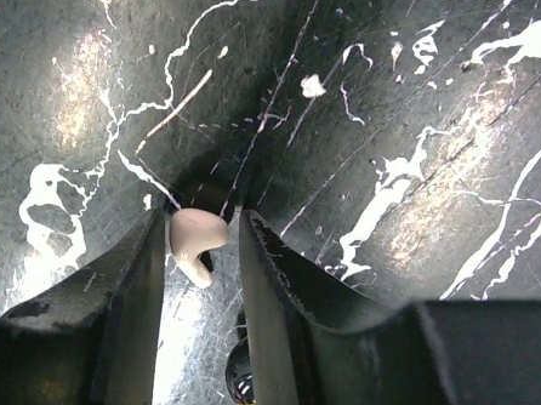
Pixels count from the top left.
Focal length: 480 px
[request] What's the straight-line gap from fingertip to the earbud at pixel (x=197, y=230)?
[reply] 0.5 centimetres
